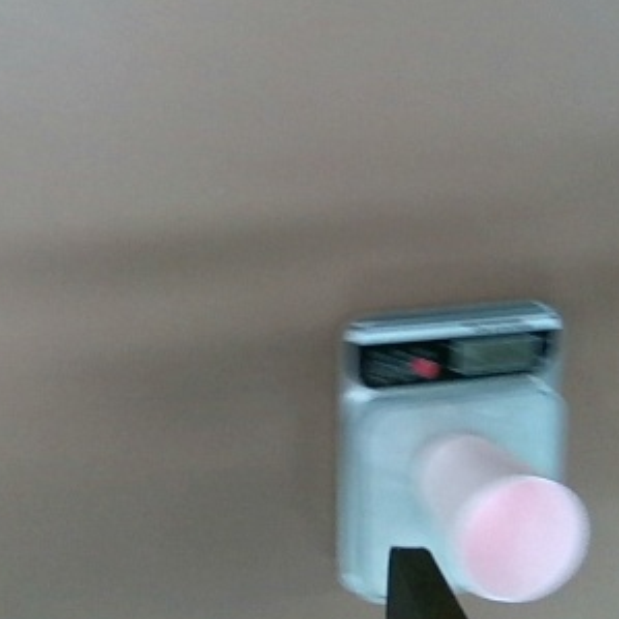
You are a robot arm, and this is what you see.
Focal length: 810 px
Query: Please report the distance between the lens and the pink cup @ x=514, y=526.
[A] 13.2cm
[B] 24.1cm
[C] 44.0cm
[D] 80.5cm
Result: C
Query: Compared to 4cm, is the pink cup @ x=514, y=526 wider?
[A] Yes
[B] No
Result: A
